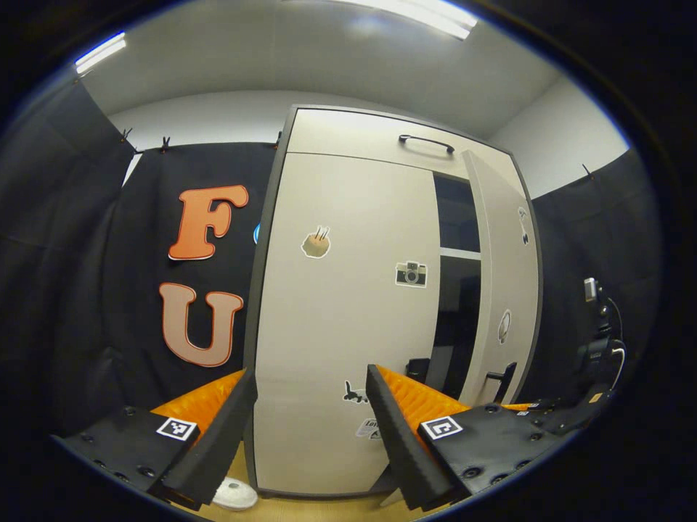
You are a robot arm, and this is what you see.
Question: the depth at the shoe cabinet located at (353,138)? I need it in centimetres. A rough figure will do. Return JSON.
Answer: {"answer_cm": 38}

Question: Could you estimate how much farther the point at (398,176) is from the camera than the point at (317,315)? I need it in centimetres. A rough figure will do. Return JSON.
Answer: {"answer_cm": 7}

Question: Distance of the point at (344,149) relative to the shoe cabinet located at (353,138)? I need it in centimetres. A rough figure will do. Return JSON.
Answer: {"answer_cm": 4}

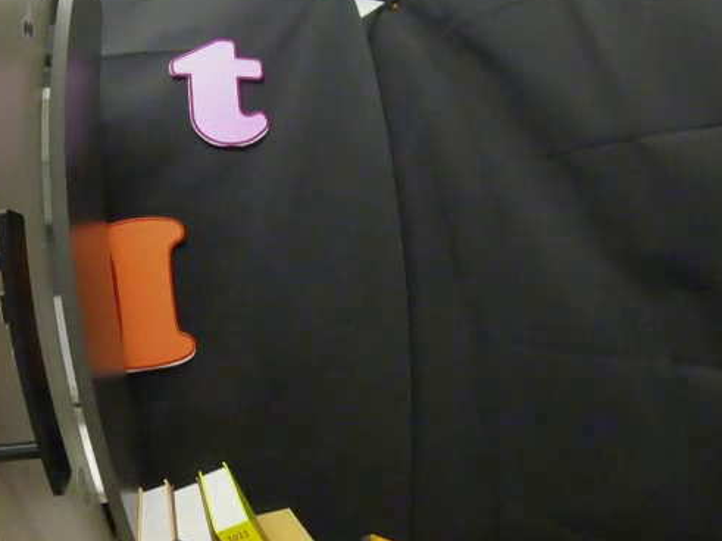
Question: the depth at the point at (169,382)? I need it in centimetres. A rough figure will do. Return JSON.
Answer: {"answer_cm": 73}

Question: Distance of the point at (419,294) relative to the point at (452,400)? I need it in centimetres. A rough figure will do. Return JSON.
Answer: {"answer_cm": 24}

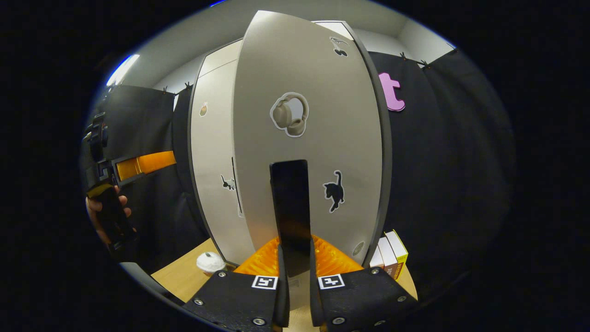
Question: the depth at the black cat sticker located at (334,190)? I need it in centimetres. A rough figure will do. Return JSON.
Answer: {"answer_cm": 16}

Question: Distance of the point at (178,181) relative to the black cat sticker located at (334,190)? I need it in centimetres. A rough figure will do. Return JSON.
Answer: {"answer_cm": 93}

